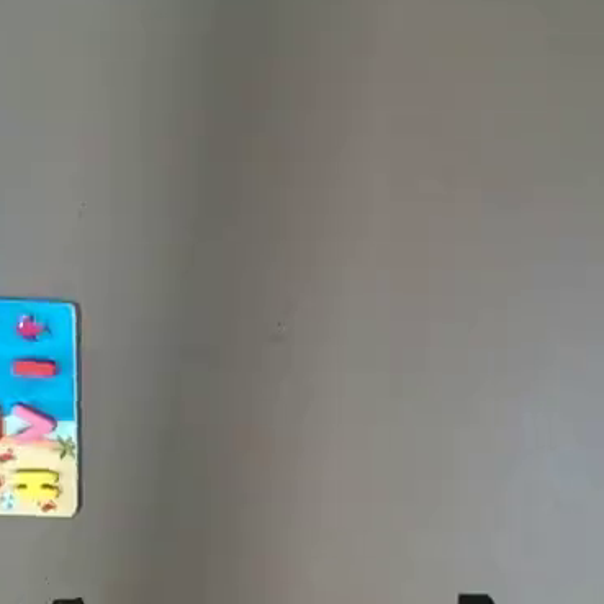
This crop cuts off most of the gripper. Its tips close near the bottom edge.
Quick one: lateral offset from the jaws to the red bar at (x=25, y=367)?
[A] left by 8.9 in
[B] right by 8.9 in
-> [A]
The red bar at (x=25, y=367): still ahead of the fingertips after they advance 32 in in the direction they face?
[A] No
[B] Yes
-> [A]
